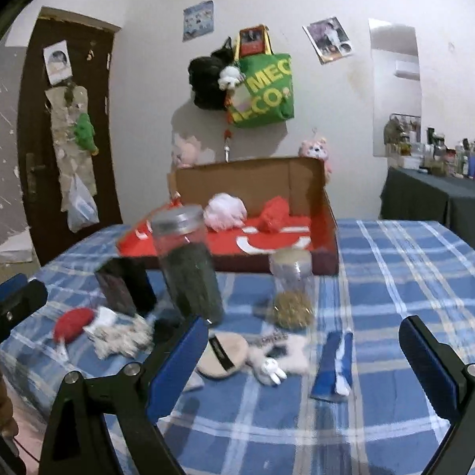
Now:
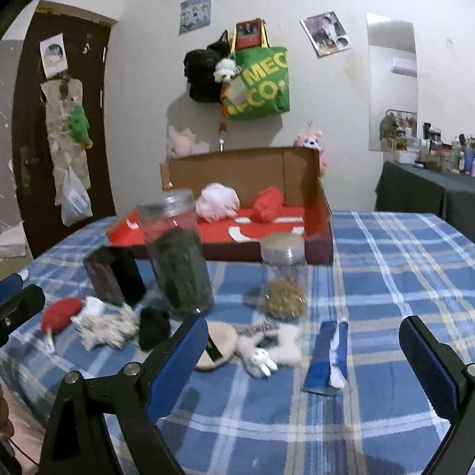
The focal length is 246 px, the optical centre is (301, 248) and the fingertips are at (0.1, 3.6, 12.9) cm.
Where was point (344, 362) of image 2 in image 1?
[349, 371]
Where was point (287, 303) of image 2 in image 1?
[294, 314]
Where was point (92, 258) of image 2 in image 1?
[103, 270]
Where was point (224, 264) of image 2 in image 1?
[234, 275]
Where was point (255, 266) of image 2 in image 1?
[263, 277]
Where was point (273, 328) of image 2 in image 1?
[281, 338]
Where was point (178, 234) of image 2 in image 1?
[190, 249]
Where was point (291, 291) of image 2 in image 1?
[299, 302]
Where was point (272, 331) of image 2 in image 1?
[281, 341]
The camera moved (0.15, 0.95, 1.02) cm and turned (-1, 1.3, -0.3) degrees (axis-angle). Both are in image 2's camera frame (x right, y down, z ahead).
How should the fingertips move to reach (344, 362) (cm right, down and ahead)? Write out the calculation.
Match in image 1: (349, 371)
Lens distortion: too large to triangulate
Depth ≈ 17.2 cm
Right of the camera ≈ 3.2 cm
Down from the camera ≈ 8.7 cm
Offset = (right, down, depth) − fingertips = (3.2, 8.7, 17.2) − (0.1, 3.6, 12.9) = (3.1, 5.1, 4.3) cm
Is that point where the fingertips would close? no
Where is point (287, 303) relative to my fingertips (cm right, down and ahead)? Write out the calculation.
Match in image 1: (294, 314)
Lens distortion: small
Corrected for the turn = (294, 314) rotated by (1, -1.3, 0.3) degrees = (288, 309)
Parallax in y = 309 − 303 = 6 px, too small to triangulate
Depth ≈ 23.1 cm
Right of the camera = (x − centre x) × depth ÷ focal length = (287 − 301) × 23.1 ÷ 246 = -1.3 cm
Down from the camera = (y − centre y) × depth ÷ focal length = (303 − 248) × 23.1 ÷ 246 = 5.2 cm
Offset = (right, down, depth) − fingertips = (-1.3, 5.2, 23.1) − (0.1, 3.6, 12.9) = (-1.4, 1.6, 10.2) cm
Is that point where the fingertips would close? no
